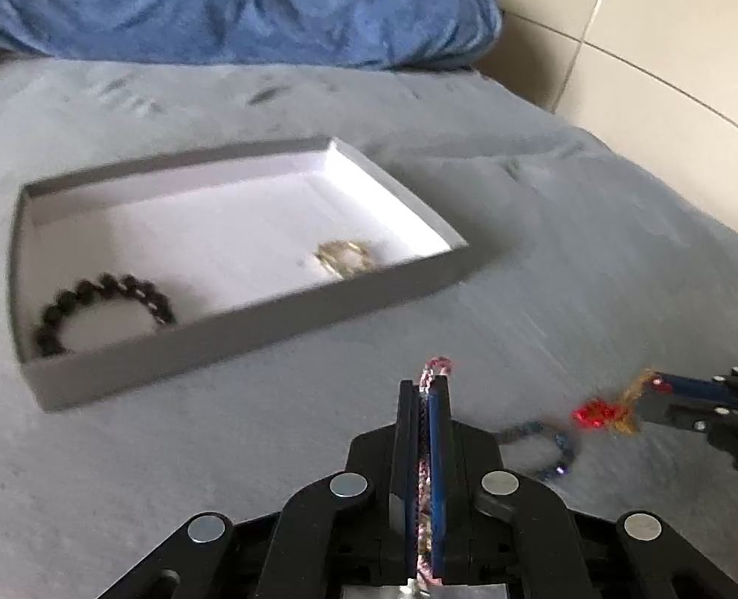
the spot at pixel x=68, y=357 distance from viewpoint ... 17.6cm
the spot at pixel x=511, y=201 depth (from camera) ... 48.6cm
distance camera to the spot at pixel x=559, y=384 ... 28.1cm
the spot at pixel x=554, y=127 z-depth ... 79.6cm
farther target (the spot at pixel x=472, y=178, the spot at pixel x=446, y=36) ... the spot at pixel x=446, y=36
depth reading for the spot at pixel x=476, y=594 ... 16.8cm
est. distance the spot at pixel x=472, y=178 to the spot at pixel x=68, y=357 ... 45.7cm
